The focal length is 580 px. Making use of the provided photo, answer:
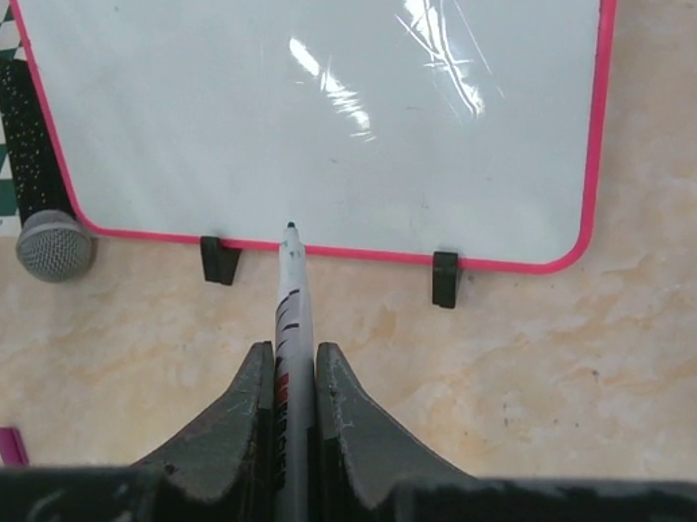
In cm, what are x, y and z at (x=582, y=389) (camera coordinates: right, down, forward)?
(12.2, 6.8, 30.8)

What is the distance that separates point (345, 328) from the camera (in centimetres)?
35.9

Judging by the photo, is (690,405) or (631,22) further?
(631,22)

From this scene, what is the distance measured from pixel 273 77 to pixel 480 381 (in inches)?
7.98

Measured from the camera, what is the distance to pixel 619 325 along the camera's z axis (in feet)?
1.03

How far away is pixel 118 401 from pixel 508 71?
31.7 centimetres

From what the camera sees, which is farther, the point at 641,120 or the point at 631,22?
the point at 631,22

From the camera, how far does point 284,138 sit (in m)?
0.33

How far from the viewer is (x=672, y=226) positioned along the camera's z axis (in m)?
0.33

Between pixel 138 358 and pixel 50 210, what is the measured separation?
132 mm

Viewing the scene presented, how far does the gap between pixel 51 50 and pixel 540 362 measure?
1.164 feet

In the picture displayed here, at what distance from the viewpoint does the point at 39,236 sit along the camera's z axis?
1.303 ft

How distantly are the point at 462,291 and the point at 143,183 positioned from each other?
0.22m

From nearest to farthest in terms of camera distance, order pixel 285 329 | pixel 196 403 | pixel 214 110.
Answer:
pixel 285 329 → pixel 214 110 → pixel 196 403

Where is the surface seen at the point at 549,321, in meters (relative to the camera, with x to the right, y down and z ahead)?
(0.111, 0.034, 0.326)

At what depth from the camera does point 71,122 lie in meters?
0.39

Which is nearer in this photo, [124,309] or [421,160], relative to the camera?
[421,160]

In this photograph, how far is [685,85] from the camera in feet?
1.16

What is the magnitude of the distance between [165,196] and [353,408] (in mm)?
318

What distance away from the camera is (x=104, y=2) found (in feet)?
1.10

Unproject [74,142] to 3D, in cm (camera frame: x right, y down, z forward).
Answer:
(-19.0, -8.2, 39.2)

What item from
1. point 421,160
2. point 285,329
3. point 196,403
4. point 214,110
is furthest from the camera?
point 196,403

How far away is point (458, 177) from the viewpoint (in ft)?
1.00
